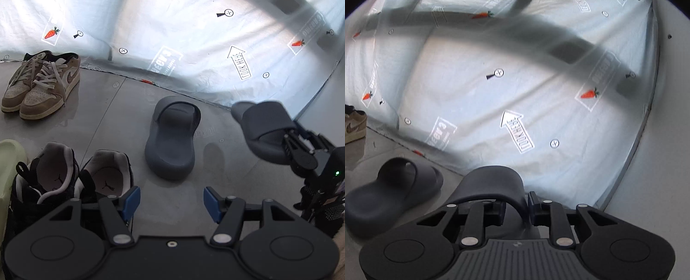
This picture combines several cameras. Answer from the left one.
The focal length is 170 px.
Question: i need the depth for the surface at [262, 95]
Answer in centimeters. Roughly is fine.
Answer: approximately 60 centimeters

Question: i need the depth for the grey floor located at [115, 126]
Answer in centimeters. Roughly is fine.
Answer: approximately 37 centimeters

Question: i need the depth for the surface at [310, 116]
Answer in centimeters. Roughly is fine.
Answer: approximately 61 centimeters

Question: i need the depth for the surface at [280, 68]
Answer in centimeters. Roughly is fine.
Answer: approximately 52 centimeters

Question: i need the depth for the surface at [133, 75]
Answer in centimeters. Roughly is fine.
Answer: approximately 55 centimeters

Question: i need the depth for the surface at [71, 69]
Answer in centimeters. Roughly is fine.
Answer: approximately 35 centimeters

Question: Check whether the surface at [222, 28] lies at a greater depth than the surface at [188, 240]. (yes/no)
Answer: yes

